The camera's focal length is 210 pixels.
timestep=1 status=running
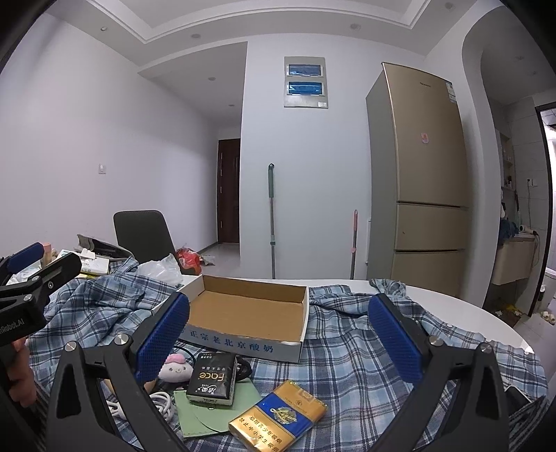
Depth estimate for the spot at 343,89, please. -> Maybe 130 centimetres.
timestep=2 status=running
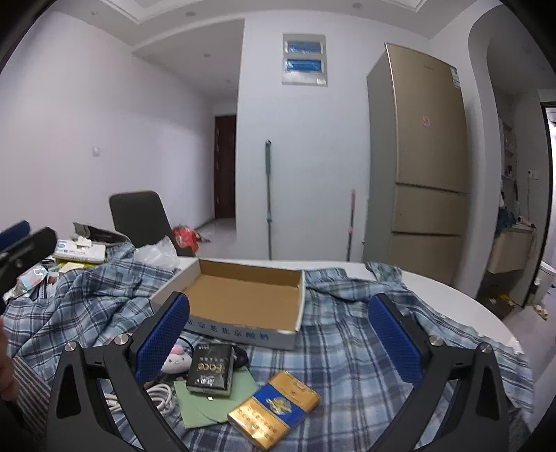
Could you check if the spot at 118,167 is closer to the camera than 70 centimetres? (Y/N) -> N.
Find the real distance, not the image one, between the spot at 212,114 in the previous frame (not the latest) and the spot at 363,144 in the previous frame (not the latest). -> Around 300 centimetres.
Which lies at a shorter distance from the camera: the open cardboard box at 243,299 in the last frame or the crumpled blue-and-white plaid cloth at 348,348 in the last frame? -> the crumpled blue-and-white plaid cloth
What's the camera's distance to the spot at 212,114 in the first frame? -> Depth: 328 centimetres.
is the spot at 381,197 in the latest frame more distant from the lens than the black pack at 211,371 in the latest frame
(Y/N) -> Y.
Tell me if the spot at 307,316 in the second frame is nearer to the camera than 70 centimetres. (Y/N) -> Y.
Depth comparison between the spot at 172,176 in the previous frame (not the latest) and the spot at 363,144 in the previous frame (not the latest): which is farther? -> The farther one is the spot at 172,176 in the previous frame (not the latest).
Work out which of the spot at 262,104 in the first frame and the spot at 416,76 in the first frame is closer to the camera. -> Pretty sure it's the spot at 416,76 in the first frame.
